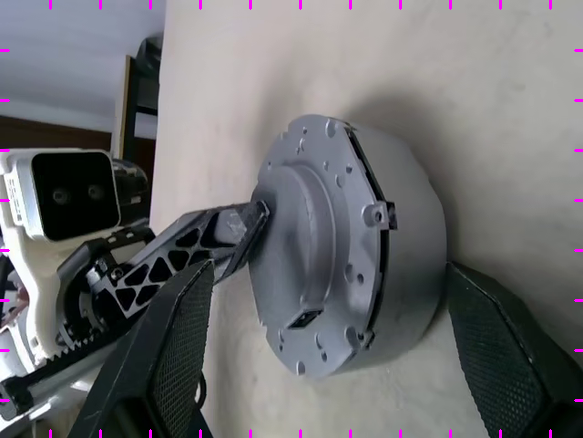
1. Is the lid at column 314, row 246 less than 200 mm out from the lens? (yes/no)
Yes.
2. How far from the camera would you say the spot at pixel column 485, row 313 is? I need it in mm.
Approx. 77 mm.
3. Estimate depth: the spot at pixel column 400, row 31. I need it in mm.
Approx. 129 mm.
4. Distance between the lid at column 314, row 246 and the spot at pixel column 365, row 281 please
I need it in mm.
Approx. 19 mm.
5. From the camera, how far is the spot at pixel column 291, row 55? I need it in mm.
Approx. 202 mm.
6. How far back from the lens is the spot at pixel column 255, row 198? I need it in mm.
Approx. 152 mm.
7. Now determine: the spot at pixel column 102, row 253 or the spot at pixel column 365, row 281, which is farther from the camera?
The spot at pixel column 102, row 253.
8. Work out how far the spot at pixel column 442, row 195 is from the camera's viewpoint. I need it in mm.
Approx. 106 mm.
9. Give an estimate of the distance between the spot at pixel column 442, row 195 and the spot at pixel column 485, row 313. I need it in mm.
Approx. 40 mm.
